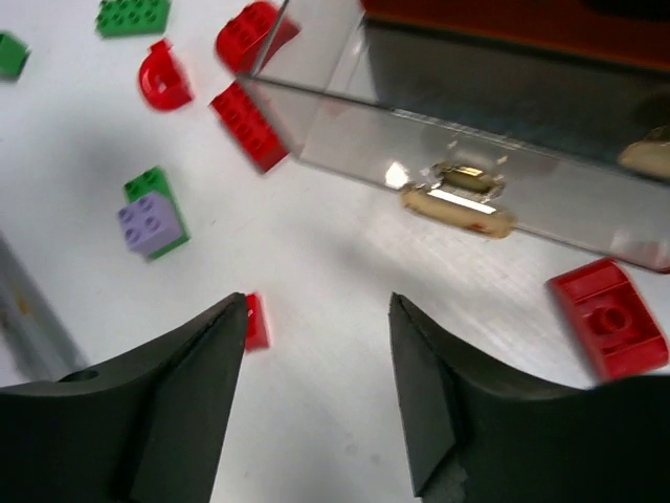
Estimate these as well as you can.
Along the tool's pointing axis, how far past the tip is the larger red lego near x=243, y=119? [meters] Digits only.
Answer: 0.175
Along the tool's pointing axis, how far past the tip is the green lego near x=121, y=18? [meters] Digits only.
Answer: 0.295
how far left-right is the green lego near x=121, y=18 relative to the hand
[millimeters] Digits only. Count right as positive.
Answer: -178
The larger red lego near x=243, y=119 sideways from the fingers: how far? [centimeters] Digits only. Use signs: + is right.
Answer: -6.0
